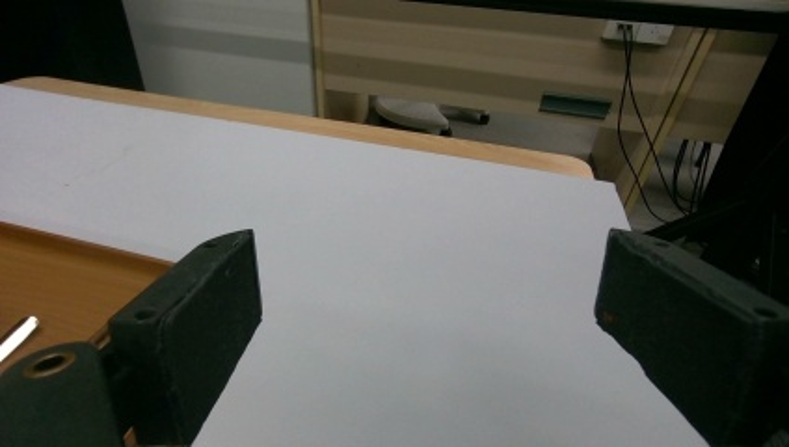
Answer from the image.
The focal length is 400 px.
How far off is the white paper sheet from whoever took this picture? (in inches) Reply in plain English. 9.3 in, roughly.
